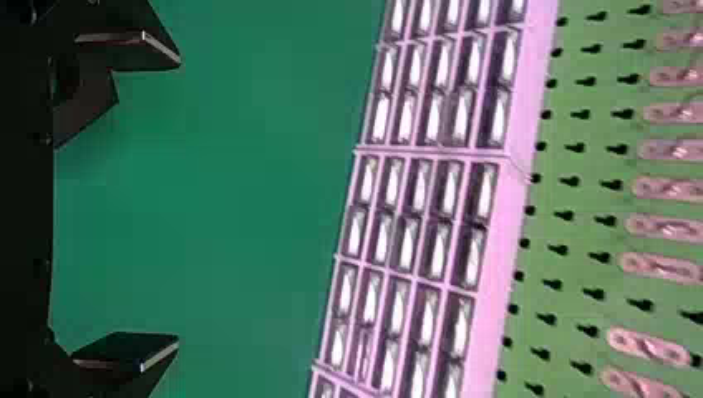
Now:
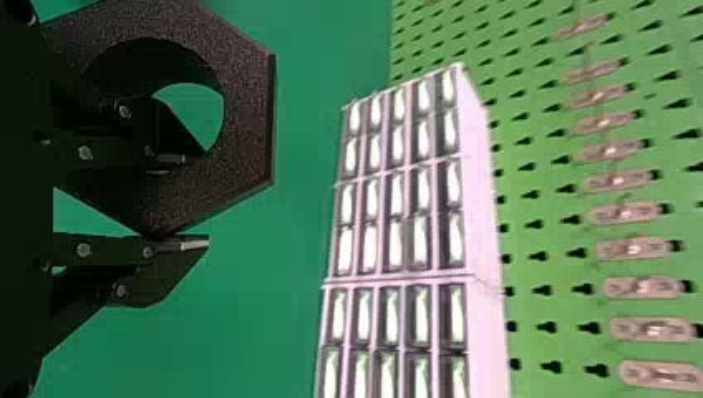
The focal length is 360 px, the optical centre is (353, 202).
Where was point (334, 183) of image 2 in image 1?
[376, 43]
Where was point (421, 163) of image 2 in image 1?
[478, 31]
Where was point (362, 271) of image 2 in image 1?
[396, 140]
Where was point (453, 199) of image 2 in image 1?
[505, 76]
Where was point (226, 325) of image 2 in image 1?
[263, 178]
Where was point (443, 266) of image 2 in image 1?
[480, 145]
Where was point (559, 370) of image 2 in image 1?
[565, 253]
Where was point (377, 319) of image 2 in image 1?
[405, 188]
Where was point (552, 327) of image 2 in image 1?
[570, 216]
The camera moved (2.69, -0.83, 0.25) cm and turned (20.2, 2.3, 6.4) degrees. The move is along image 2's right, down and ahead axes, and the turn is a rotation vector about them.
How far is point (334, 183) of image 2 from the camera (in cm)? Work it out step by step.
Match in image 1: (376, 43)
Lens distortion: small
With the camera's turn undone = (376, 43) rotated by (-20.2, -2.3, -6.4) degrees = (350, 178)
Shift in x = 350 - 334 = 16 px
Pixels from centre = 350 - 353 = -3 px
Depth = (focal length * move right - pixels from centre * move ahead) / shift = (360 * 2.69 - (-3) * 0.25) / 16 = (968.4 - (-0.75)) / 16 = 969.15 / 16 = 60.6 cm
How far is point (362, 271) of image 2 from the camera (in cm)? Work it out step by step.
Match in image 1: (396, 140)
Lens distortion: small
With the camera's turn undone = (396, 140) rotated by (-20.2, -2.3, -6.4) degrees = (381, 264)
Shift in x = 381 - 362 = 19 px
Pixels from centre = 381 - 353 = 28 px
Depth = (focal length * move right - pixels from centre * move ahead) / shift = (360 * 2.69 - 28 * 0.25) / 19 = (968.4 - 7) / 19 = 961.4 / 19 = 50.6 cm
